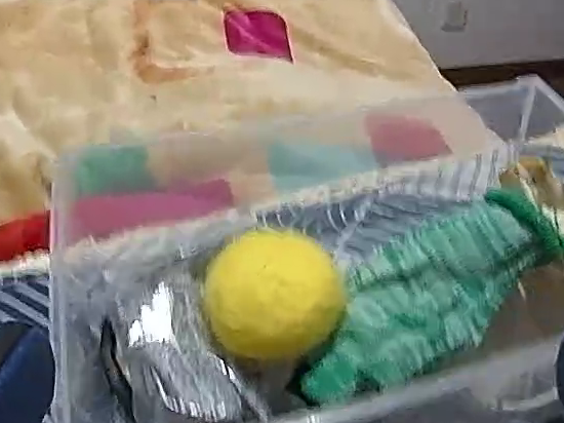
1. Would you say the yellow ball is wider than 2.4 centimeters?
Yes
